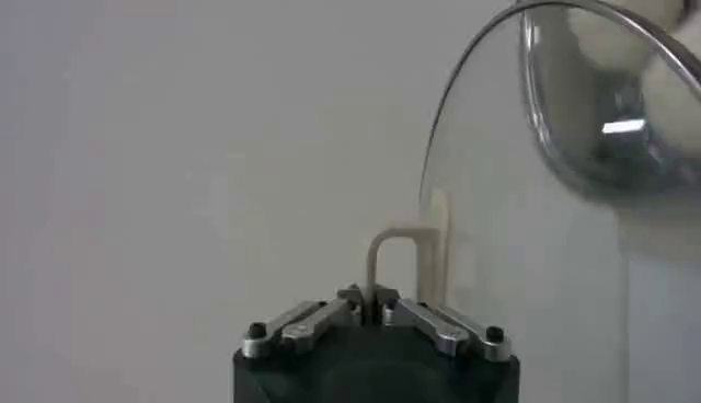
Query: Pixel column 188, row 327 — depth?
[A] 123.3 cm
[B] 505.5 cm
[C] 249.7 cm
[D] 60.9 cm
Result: D
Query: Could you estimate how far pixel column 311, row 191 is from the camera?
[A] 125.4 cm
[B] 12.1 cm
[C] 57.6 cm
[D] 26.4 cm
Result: C
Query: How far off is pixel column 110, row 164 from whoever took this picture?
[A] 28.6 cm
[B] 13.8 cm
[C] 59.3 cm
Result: C
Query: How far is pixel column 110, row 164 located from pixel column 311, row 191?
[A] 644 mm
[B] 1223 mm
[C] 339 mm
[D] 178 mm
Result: C
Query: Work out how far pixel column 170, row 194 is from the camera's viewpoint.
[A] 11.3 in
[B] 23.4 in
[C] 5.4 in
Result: B
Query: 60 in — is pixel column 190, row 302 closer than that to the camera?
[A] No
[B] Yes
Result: B
